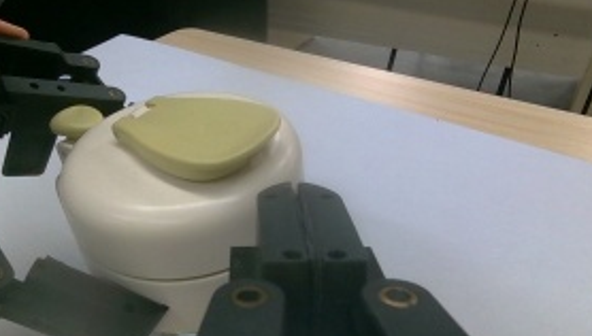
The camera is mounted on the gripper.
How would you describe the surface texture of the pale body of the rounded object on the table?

The surface is smooth and plain, with a slight sheen.

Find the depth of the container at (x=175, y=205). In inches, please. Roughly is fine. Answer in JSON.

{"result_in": 5}

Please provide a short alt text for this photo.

Dark robotic grippers surround a rounded household item on a table.

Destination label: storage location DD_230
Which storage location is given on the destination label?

The storage location given on the label is DD_230.

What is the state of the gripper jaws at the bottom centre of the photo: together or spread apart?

Together

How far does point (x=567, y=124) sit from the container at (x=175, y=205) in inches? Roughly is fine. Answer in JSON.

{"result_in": 15}

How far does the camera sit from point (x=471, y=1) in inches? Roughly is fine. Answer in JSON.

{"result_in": 54}

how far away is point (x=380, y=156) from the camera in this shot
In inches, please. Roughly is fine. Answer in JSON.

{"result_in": 13}

